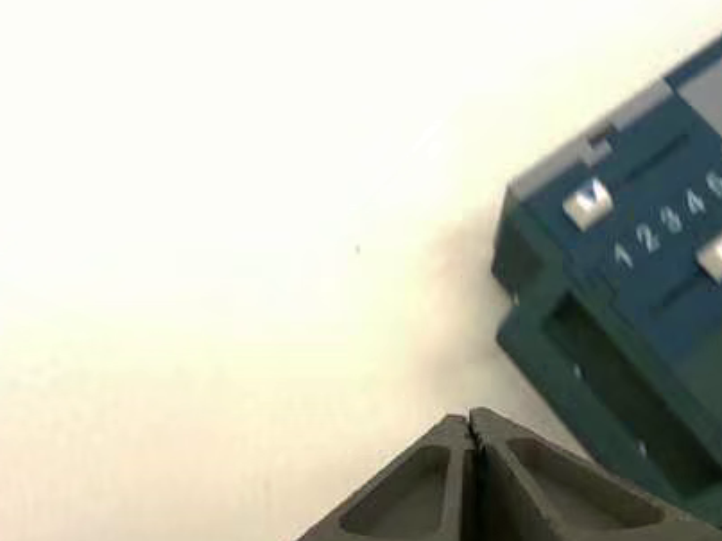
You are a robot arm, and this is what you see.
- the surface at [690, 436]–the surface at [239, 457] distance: 0.225 m.
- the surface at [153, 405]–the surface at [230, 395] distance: 0.042 m.
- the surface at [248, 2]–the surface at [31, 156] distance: 0.167 m.
